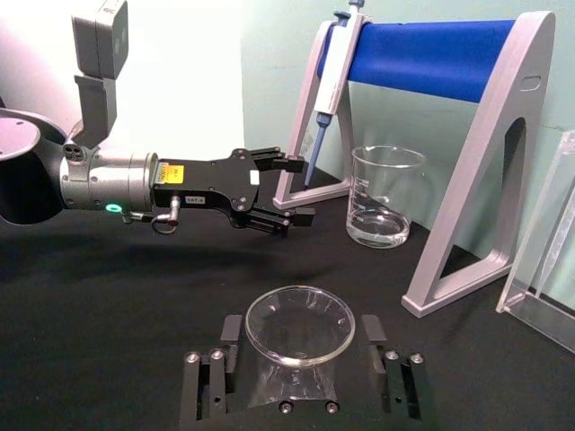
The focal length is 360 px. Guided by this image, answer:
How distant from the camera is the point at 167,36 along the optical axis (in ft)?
2.934

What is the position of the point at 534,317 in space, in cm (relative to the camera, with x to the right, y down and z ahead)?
(24.7, 10.1, 34.8)

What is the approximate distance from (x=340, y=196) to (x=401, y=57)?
0.281 meters

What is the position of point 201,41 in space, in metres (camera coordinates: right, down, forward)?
(-0.222, -0.463, 0.935)

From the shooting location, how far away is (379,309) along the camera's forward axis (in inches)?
14.33

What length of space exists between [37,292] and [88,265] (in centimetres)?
5.9

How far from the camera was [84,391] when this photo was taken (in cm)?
27.5

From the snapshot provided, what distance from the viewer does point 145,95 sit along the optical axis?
0.930m

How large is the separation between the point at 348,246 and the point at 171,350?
25.8 centimetres

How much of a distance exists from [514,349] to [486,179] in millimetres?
203

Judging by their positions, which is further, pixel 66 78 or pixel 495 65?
pixel 66 78

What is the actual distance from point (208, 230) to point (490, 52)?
0.385m

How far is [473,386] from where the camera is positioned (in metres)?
0.284

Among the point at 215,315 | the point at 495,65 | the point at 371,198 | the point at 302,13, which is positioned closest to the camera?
the point at 495,65

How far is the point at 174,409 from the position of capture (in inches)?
10.36

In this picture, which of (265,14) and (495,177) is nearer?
(495,177)

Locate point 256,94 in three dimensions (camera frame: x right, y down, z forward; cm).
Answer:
(-7.8, -32.9, 95.8)

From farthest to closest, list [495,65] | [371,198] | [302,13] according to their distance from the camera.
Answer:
[302,13] → [371,198] → [495,65]

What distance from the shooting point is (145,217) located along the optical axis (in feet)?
1.198

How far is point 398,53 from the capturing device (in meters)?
0.384

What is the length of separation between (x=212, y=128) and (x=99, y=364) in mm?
849

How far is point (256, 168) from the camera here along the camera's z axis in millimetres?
350
